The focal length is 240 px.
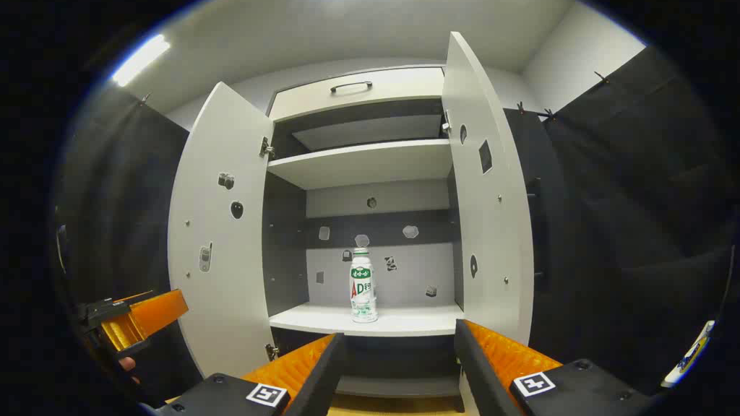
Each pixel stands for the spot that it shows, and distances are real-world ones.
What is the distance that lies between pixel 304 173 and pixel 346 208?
0.215 meters

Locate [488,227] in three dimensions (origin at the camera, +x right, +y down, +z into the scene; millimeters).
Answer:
(155, 27, 273)

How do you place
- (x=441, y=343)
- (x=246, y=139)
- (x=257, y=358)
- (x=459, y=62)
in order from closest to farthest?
(x=459, y=62)
(x=257, y=358)
(x=246, y=139)
(x=441, y=343)

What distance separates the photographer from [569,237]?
0.764 meters

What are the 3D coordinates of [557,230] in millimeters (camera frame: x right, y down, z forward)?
(852, 91, 798)

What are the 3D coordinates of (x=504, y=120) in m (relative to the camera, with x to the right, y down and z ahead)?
(0.150, -0.122, 0.219)

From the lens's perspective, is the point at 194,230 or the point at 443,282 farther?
the point at 443,282

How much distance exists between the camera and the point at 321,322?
488 millimetres

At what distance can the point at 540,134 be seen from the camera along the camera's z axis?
96.9 cm

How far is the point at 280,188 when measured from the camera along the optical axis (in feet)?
2.143

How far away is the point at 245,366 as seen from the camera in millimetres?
330

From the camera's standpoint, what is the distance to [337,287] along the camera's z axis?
29.03 inches

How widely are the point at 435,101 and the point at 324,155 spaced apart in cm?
33.3

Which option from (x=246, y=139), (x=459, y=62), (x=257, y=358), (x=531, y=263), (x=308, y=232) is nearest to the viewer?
(x=531, y=263)

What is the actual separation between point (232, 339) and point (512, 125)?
151.2 centimetres

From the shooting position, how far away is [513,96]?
160.0cm

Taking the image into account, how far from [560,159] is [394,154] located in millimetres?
1004

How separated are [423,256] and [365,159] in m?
0.383

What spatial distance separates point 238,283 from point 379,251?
45.3cm

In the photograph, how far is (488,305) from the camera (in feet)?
0.837

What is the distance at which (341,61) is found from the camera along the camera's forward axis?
1.971 meters

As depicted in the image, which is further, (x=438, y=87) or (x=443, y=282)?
(x=443, y=282)

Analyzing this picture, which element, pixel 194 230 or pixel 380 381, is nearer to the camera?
pixel 194 230
